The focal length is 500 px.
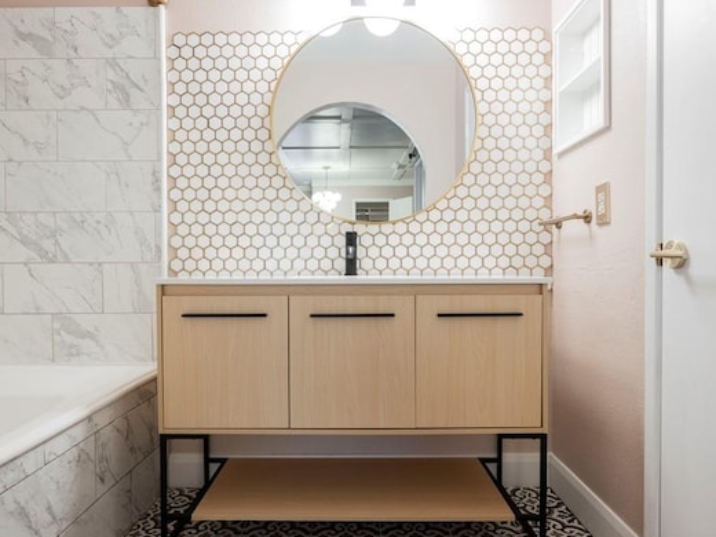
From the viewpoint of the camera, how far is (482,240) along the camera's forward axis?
2.10 m

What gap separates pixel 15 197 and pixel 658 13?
2359 millimetres

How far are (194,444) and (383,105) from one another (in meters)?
1.61

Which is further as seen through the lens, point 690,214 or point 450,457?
point 450,457

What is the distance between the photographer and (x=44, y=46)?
2081mm

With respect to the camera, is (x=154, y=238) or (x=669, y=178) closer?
(x=669, y=178)

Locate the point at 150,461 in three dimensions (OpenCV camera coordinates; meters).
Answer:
(-0.80, 0.75, 1.93)

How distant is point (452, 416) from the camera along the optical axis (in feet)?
5.18

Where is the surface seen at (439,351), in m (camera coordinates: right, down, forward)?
(0.26, 0.26, 1.58)

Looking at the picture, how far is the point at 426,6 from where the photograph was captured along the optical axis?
2.10 metres

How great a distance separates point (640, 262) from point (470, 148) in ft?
2.87

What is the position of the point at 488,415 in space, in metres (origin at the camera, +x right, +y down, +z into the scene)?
(0.41, 0.46, 1.57)

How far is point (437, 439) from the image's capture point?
6.98 ft

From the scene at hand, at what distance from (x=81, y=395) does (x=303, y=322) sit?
30.3 inches

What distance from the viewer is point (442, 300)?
1589 millimetres

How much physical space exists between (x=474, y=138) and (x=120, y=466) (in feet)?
5.94

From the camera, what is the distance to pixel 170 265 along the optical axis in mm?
2097

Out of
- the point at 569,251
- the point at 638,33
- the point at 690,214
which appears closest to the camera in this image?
the point at 690,214

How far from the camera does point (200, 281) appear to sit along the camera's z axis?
159 cm

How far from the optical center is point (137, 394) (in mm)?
1831

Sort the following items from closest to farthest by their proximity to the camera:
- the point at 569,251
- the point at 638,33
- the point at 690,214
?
the point at 690,214 < the point at 638,33 < the point at 569,251

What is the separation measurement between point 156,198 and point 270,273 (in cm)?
56

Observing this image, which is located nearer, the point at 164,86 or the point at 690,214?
the point at 690,214
